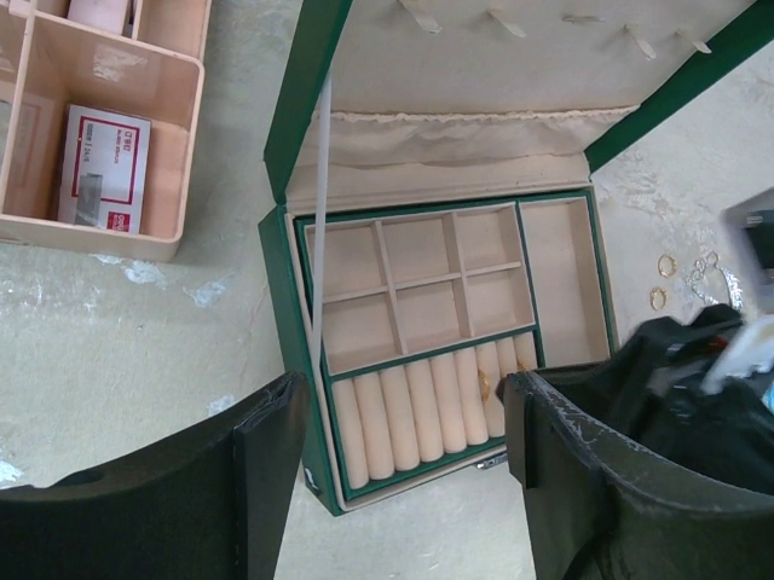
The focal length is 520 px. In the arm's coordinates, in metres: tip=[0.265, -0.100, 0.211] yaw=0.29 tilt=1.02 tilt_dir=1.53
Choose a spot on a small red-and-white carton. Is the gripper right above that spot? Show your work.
Small red-and-white carton: at (103, 167)
Going straight down, the gripper lands at: (276, 364)
Gap right in the picture ≈ -0.097 m
Gap up in the picture ≈ 0.103 m
Picture right, in the arm's axes = (cos(yaw), sin(yaw)) = (cos(0.29), sin(0.29)) = (0.958, 0.286)
Picture up, in the arm's axes = (-sin(yaw), cos(yaw)) = (-0.286, 0.958)
Move = gap right * picture right + gap up * picture up = -0.097 * (0.958, 0.286) + 0.103 * (-0.286, 0.958) = (-0.122, 0.071) m
New position = tip + move = (0.265, -0.100) + (-0.122, 0.071) = (0.143, -0.029) m
Length of the move = sqrt((-0.122)^2 + 0.071^2) = 0.141 m
Lined up (within 0.02 m)? 0.141 >= 0.02, so no
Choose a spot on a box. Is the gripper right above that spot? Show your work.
Box: at (282, 314)
Going straight down, the gripper lands at: (276, 364)
Gap right in the picture ≈ -0.003 m
Gap up in the picture ≈ 0.029 m
Picture right, in the arm's axes = (cos(yaw), sin(yaw)) = (cos(0.29), sin(0.29)) = (0.958, 0.286)
Picture up, in the arm's axes = (-sin(yaw), cos(yaw)) = (-0.286, 0.958)
Move = gap right * picture right + gap up * picture up = -0.003 * (0.958, 0.286) + 0.029 * (-0.286, 0.958) = (-0.011, 0.027) m
New position = tip + move = (0.265, -0.100) + (-0.011, 0.027) = (0.254, -0.073) m
Length of the move = sqrt((-0.011)^2 + 0.027^2) = 0.029 m
Lined up (within 0.02 m)? 0.029 >= 0.02, so no
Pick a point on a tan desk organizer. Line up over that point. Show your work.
Tan desk organizer: at (169, 145)
Going straight down, the gripper lands at: (276, 364)
Gap right in the picture ≈ -0.067 m
Gap up in the picture ≈ 0.123 m
Picture right, in the arm's axes = (cos(yaw), sin(yaw)) = (cos(0.29), sin(0.29)) = (0.958, 0.286)
Picture up, in the arm's axes = (-sin(yaw), cos(yaw)) = (-0.286, 0.958)
Move = gap right * picture right + gap up * picture up = -0.067 * (0.958, 0.286) + 0.123 * (-0.286, 0.958) = (-0.099, 0.099) m
New position = tip + move = (0.265, -0.100) + (-0.099, 0.099) = (0.166, -0.001) m
Length of the move = sqrt((-0.099)^2 + 0.099^2) = 0.140 m
Already lined up (within 0.02 m)? 0.140 >= 0.02, so no
